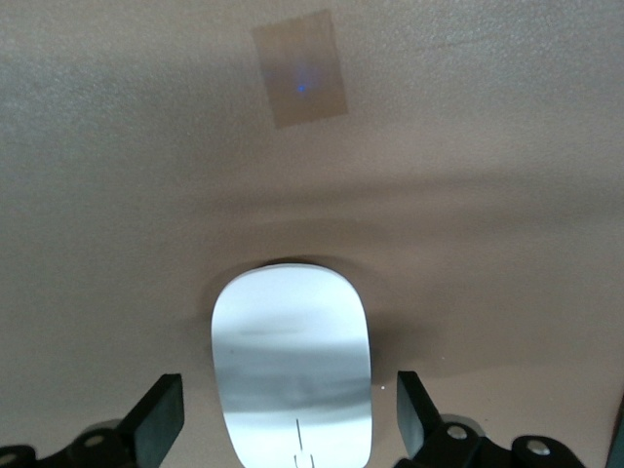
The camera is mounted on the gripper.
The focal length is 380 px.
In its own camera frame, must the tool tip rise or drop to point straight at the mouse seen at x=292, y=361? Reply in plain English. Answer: In the camera picture, the vertical way to aim at the mouse seen at x=292, y=361 is up.
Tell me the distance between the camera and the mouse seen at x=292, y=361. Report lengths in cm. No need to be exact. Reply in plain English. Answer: The mouse seen at x=292, y=361 appears at a camera distance of 14 cm.
